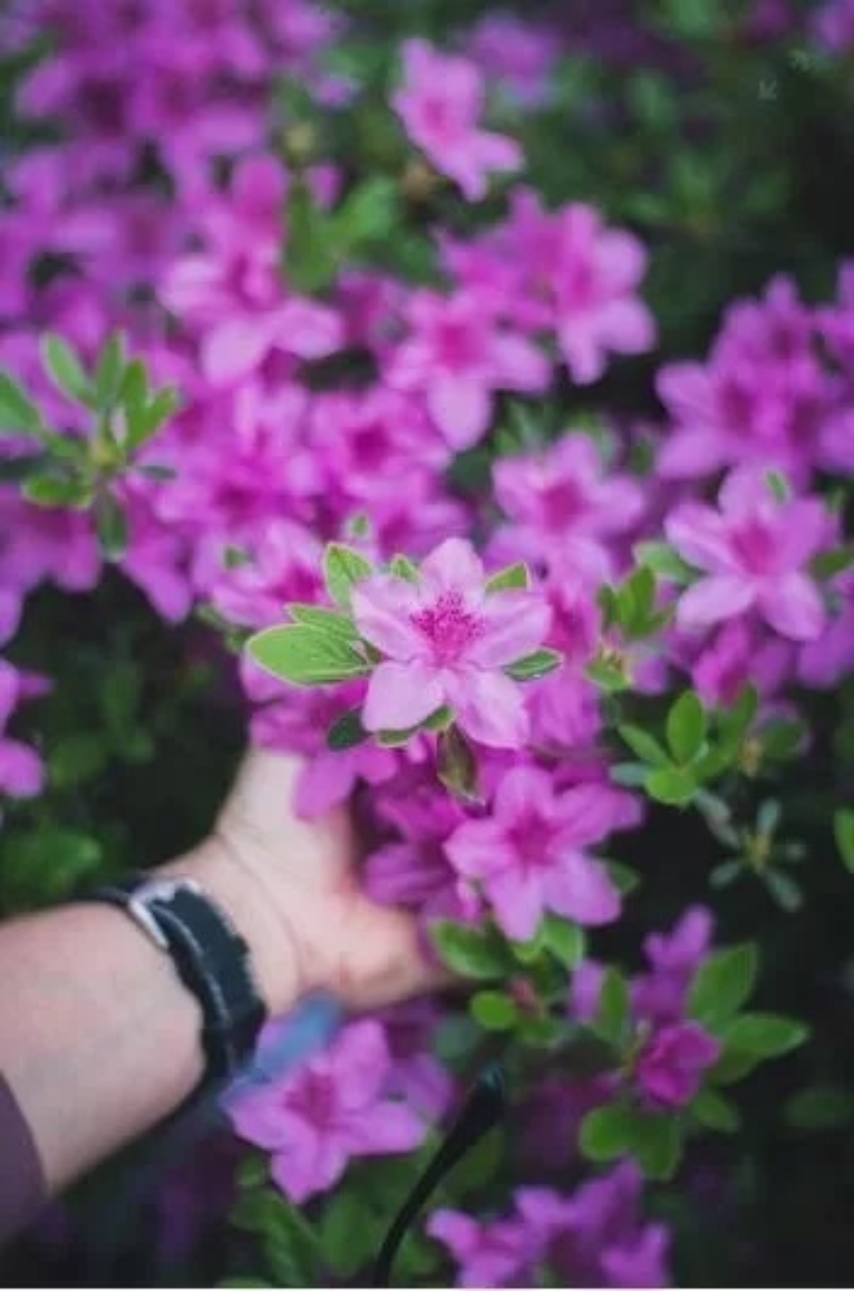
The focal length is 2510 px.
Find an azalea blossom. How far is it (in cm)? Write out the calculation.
Pixel: (447, 646)
Endpoints: (396, 576), (520, 746)
Span in the image = sqrt((520 - 396)^2 + (746 - 576)^2) = 210 px
Physical span: about 5.7 cm
Depth = focal length * physical span / span in the image = 2510 * 5.7 / 210 = 68.1 cm
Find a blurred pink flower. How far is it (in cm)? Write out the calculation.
Pixel: (328, 1115)
Endpoints: (268, 1149), (391, 1068)
Span in the image = sqrt((391 - 268)^2 + (1149 - 1068)^2) = 147 px
Physical span: about 4.7 cm
Depth = focal length * physical span / span in the image = 2510 * 4.7 / 147 = 80.3 cm
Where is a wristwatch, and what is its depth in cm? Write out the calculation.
Pixel: (200, 962)
Endpoints: (141, 874), (253, 1049)
Span in the image = sqrt((253 - 141)^2 + (1049 - 874)^2) = 208 px
Physical span: about 6.8 cm
Depth = focal length * physical span / span in the image = 2510 * 6.8 / 208 = 82.1 cm
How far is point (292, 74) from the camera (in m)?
1.071
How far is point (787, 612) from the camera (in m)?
0.804
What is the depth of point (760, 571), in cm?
80.6
